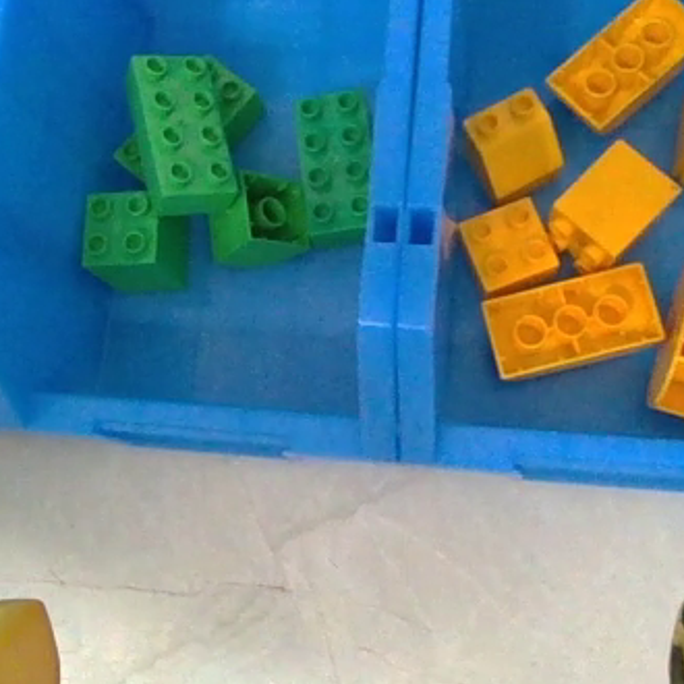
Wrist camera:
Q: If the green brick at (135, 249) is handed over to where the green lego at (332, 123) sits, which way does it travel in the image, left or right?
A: right
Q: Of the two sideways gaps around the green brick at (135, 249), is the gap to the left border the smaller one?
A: yes
